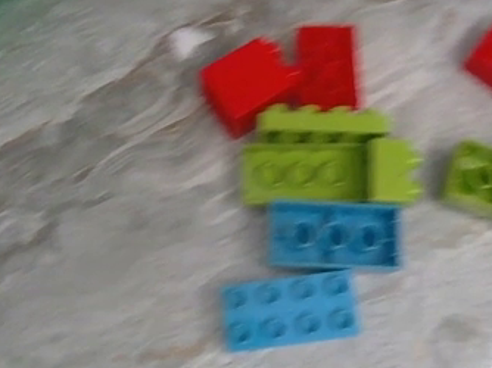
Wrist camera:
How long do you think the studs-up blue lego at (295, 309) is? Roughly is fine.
about 6 centimeters

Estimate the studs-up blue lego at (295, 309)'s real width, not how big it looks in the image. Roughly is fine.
about 3 centimeters

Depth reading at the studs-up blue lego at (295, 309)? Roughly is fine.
about 27 centimeters

